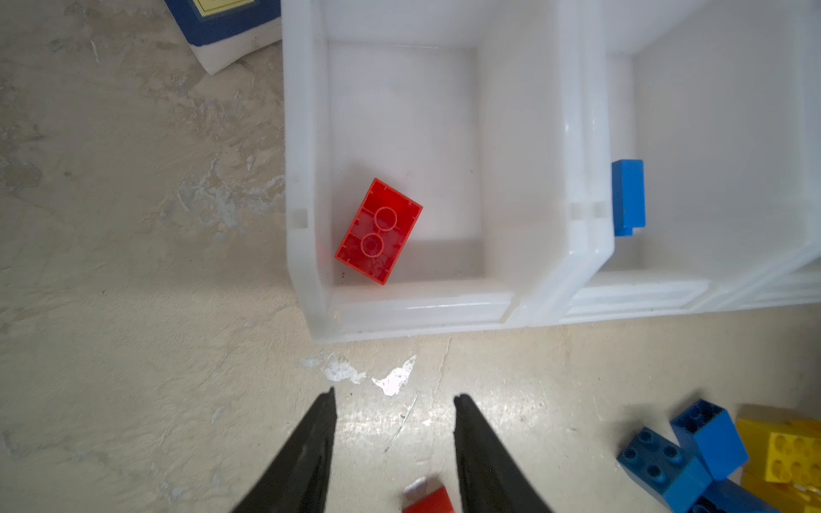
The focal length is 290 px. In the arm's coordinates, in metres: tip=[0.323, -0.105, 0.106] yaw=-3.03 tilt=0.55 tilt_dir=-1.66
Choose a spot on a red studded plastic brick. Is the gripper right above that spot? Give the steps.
Red studded plastic brick: pixel (386, 218)
Spot straight below the gripper: (377, 344)
Offset right in the image ≈ 0.003 m
Offset up in the image ≈ 0.071 m
Image right, in the arm's axes = (cos(yaw), sin(yaw)) = (cos(-3.03), sin(-3.03)) = (-0.994, -0.111)
Image up, in the arm's axes = (-sin(yaw), cos(yaw)) = (0.111, -0.994)
Move = offset right × image right + offset up × image up = 0.003 × (-0.994, -0.111) + 0.071 × (0.111, -0.994) = (0.005, -0.071) m
New position = tip + move = (0.323, -0.105) + (0.005, -0.071) = (0.328, -0.176) m
Distance to move = √(0.005² + (-0.071)²) = 0.071 m
Lined up (within 0.02 m)? 0.071 ≥ 0.02, so no
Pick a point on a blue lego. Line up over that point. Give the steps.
Blue lego: pixel (660, 465)
Spot straight below the gripper: (377, 344)
Offset right in the image ≈ 0.181 m
Offset up in the image ≈ -0.073 m
Image right, in the arm's axes = (cos(yaw), sin(yaw)) = (cos(-3.03), sin(-3.03)) = (-0.994, -0.111)
Image up, in the arm's axes = (-sin(yaw), cos(yaw)) = (0.111, -0.994)
Move = offset right × image right + offset up × image up = 0.181 × (-0.994, -0.111) + (-0.073) × (0.111, -0.994) = (-0.188, 0.052) m
New position = tip + move = (0.323, -0.105) + (-0.188, 0.052) = (0.135, -0.053) m
Distance to move = √((-0.188)² + 0.052²) = 0.195 m
Lined up already (within 0.02 m)? 0.195 ≥ 0.02, so no
